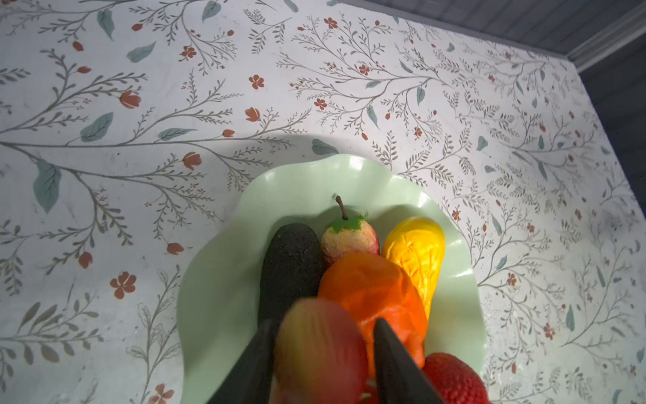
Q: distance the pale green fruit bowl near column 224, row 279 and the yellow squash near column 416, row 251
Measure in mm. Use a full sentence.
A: A string stretched from the pale green fruit bowl near column 224, row 279 to the yellow squash near column 416, row 251 would measure 137 millimeters.
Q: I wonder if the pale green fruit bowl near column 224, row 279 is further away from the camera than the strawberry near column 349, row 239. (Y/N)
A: N
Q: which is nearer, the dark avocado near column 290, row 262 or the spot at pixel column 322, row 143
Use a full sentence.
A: Of the two, the dark avocado near column 290, row 262 and the spot at pixel column 322, row 143, the one nearest the camera is the dark avocado near column 290, row 262.
